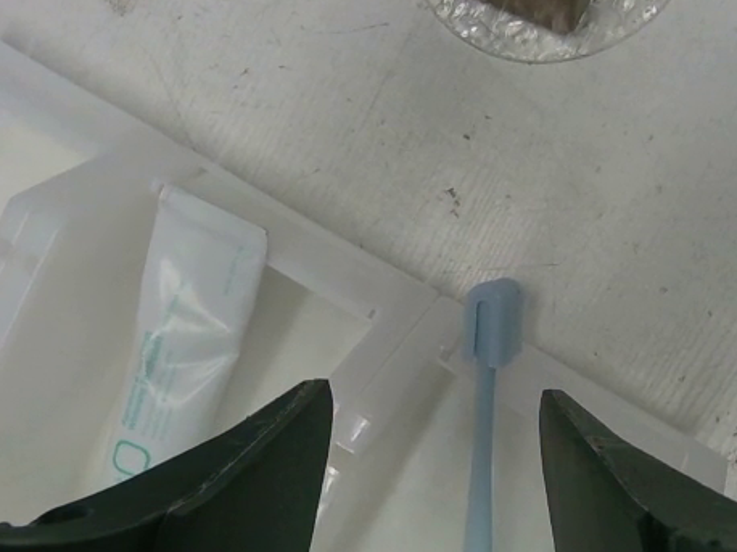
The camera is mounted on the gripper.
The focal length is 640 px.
The box @ (x=346, y=267), left or right of the fingertips, and how much in millimetres?
left: 35 mm

The toothbrush @ (x=481, y=531), left or right of the fingertips, and how much in millimetres?
right: 17 mm

Moving forward 100 mm along where it's aimed, does the hand stay short of the box @ (x=346, y=267)? Reply YES or NO.
NO

How far ahead, along the approach direction, is the toothbrush @ (x=481, y=531) from the gripper fingers in millimetres?
about 20 mm

